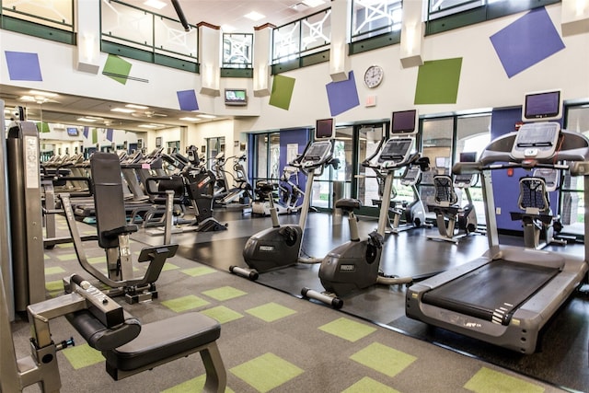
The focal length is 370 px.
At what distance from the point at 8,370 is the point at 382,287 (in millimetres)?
3269

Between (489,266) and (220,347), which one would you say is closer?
(220,347)

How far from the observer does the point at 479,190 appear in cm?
804

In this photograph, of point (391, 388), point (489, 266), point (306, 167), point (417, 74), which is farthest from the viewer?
point (417, 74)

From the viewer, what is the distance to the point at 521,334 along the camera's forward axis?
2.24 metres

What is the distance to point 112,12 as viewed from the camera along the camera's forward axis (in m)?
11.0

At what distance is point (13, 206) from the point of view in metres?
2.86

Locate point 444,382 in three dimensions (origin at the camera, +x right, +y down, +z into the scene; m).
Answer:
(0.85, 1.05, 2.09)

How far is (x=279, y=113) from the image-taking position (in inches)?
433

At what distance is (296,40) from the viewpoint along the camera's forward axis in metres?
10.9

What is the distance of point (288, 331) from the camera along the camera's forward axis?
271 cm

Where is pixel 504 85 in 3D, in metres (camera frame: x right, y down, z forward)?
(3.83, -2.03, 6.75)

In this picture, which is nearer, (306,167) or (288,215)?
(306,167)

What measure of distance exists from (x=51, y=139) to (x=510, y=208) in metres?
21.5

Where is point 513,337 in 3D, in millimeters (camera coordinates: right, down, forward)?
(1343, 862, 2266)

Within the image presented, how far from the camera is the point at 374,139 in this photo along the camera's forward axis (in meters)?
9.55

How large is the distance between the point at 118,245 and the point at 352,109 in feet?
23.2

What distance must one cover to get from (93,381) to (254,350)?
93 cm

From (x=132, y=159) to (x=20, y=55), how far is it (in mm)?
3035

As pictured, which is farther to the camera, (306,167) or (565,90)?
(565,90)

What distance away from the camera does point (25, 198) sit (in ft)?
9.38

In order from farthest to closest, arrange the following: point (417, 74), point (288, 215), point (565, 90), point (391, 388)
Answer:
point (288, 215), point (417, 74), point (565, 90), point (391, 388)

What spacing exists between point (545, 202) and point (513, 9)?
3.59 meters
